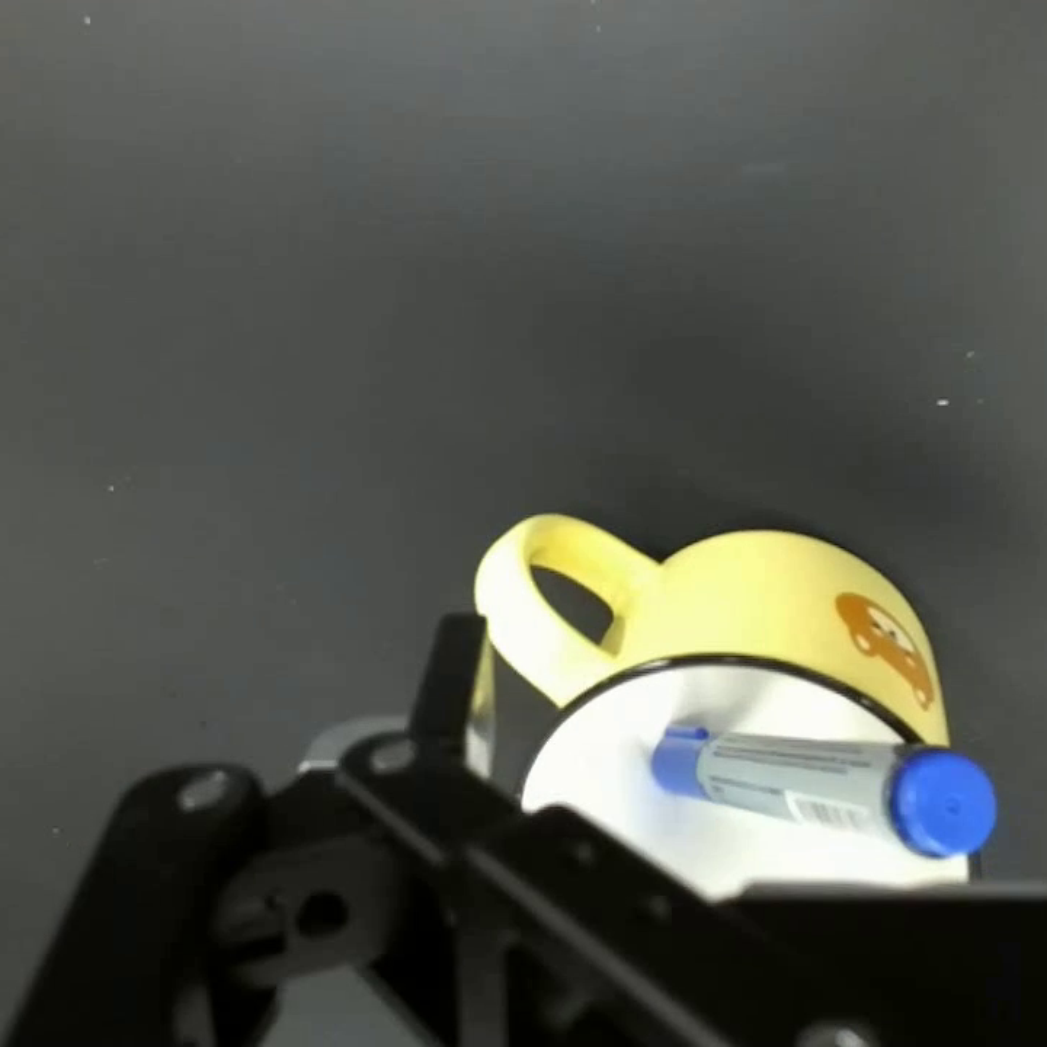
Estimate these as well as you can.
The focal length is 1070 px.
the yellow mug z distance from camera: 23.3 cm.
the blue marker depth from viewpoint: 17.6 cm.
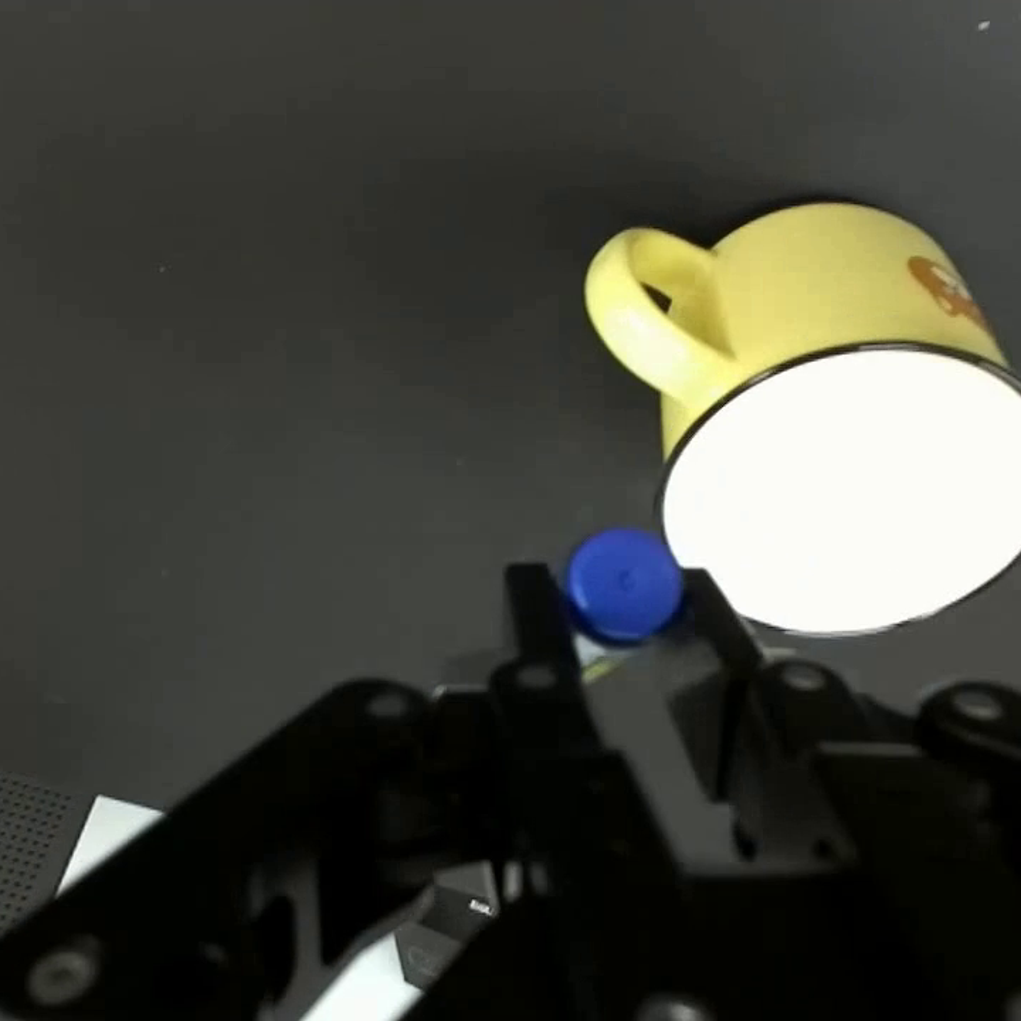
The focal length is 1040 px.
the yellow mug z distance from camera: 25.7 cm.
